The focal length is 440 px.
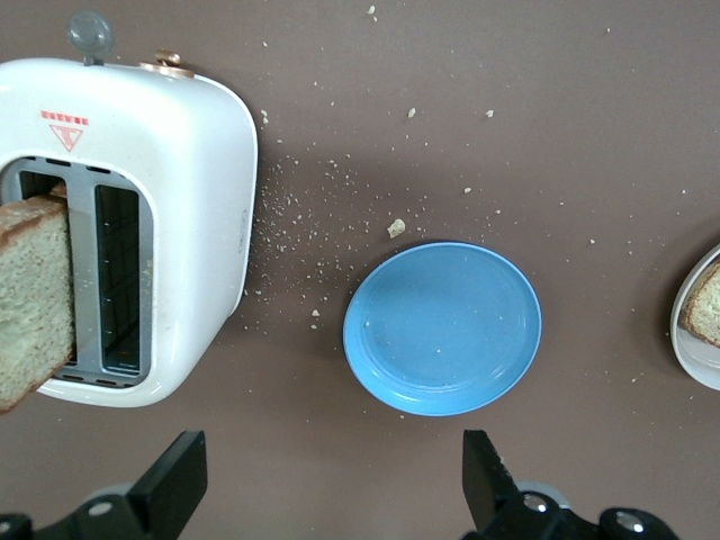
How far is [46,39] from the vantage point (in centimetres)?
35.6

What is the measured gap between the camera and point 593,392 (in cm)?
49.1

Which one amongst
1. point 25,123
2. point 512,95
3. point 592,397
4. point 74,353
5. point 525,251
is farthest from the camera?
point 592,397

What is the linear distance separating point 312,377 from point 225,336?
0.340 ft

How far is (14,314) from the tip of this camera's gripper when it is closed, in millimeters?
195

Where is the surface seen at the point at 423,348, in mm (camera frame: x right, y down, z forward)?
(63, 78, 463)

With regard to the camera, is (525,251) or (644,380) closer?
(525,251)

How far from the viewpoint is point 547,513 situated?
0.10 metres

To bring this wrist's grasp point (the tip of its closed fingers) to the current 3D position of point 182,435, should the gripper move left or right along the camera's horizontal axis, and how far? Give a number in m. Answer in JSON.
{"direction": "left", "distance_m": 0.048}

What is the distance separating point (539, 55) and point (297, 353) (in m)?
0.36

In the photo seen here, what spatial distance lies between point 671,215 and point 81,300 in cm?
50.0

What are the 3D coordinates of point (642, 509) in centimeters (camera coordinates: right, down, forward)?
(36.1, 30.3, 55.9)

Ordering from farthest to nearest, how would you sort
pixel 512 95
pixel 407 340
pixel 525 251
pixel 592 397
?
pixel 592 397 → pixel 407 340 → pixel 525 251 → pixel 512 95

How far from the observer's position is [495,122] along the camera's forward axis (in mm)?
383

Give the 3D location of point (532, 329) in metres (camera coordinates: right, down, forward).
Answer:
(0.170, 0.055, 0.438)

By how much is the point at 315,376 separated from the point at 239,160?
10.00 inches

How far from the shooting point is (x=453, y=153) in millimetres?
393

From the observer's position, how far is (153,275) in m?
0.26

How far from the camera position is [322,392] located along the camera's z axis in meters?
0.49

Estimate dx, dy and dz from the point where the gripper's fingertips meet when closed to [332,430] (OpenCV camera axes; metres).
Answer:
(-0.027, 0.121, 0.347)

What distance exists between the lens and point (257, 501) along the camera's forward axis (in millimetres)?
555

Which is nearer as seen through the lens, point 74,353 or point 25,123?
point 25,123

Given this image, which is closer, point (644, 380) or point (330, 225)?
point (330, 225)

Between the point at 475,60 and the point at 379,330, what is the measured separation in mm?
266

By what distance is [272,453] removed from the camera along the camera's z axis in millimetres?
525

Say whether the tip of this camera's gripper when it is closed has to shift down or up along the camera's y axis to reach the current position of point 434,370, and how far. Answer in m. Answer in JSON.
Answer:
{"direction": "down", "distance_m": 0.042}
